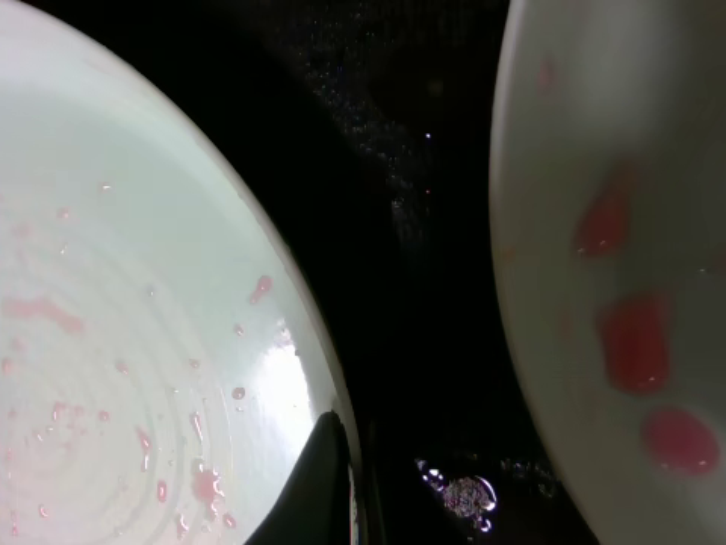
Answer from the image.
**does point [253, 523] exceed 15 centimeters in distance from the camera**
No.

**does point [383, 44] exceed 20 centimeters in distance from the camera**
No.

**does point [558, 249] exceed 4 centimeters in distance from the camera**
Yes.

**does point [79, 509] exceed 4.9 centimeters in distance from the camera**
Yes.

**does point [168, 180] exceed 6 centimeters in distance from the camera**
Yes.

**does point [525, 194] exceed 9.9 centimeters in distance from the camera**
No.

